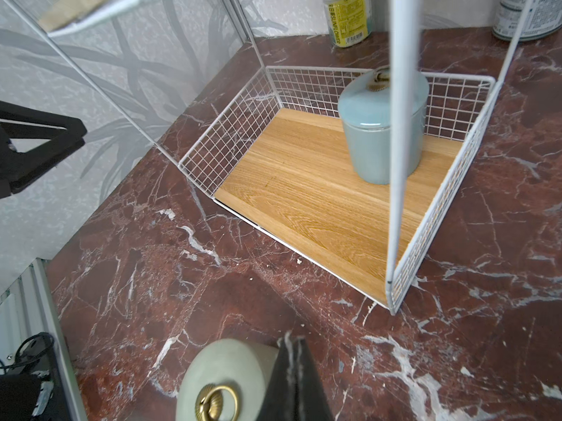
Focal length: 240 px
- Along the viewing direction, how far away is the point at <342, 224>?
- It's 0.268 m away.
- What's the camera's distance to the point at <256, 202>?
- It's 0.339 m away.
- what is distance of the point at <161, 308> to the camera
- 0.334 m.
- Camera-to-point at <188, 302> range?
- Depth: 0.320 m.
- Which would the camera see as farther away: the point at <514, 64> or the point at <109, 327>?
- Looks like the point at <109, 327>.
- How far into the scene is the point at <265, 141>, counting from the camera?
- It's roughly 0.397 m from the lens.
